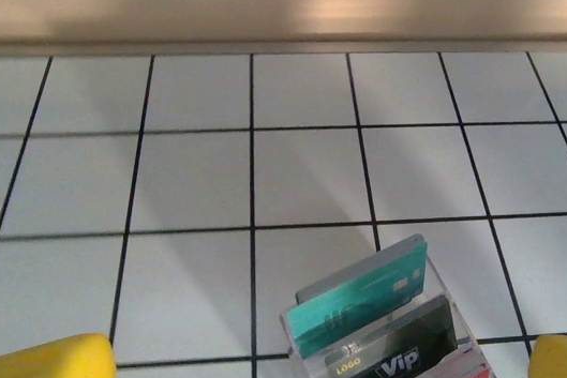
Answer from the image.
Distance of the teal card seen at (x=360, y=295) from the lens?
roughly 25.4 cm
